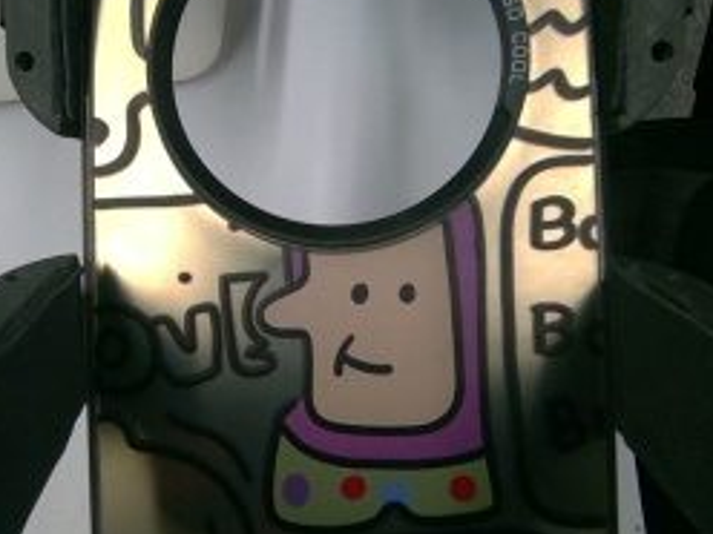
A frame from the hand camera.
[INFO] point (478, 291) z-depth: 9 centimeters
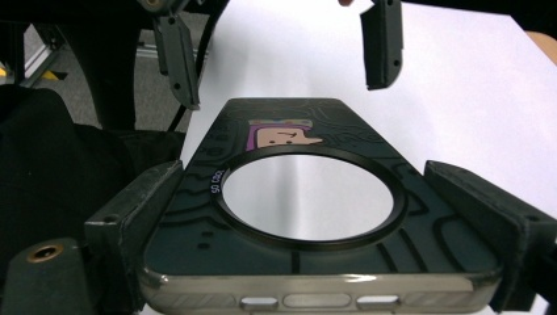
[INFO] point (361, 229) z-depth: 23 centimeters
